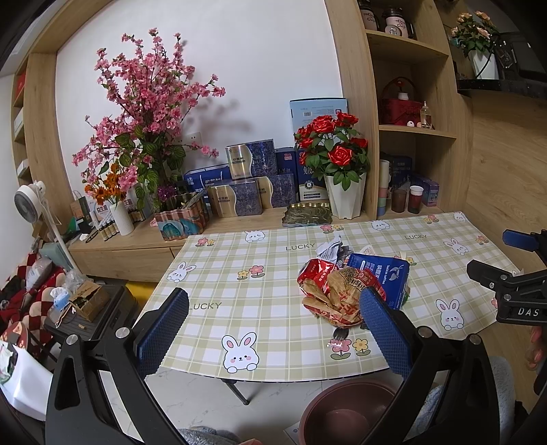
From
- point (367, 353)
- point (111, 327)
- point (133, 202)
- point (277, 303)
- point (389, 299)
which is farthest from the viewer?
point (133, 202)

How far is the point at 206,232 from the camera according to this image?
0.91m

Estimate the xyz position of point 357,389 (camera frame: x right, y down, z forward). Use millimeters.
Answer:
(221, 415, 389)

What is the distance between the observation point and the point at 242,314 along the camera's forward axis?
45.3 cm

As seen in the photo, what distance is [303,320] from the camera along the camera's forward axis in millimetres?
416

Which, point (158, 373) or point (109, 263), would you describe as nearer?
point (158, 373)

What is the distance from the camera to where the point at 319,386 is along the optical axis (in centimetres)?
63.8

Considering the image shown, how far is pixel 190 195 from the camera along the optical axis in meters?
0.99

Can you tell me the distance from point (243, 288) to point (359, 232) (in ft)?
1.42

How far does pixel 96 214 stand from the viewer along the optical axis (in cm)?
115.8

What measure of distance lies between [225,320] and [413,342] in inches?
17.54

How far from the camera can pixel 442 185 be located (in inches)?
29.24

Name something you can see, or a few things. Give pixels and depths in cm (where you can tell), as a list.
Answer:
- fan [29,202]
- wrapper [337,294]: 37.4 cm

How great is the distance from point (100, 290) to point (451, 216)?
1655 mm

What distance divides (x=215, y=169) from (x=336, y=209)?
0.62 meters

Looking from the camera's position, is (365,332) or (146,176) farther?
(146,176)

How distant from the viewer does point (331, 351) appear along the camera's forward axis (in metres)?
0.34

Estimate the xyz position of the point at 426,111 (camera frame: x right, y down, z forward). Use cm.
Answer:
(65.1, -49.1, 60.5)
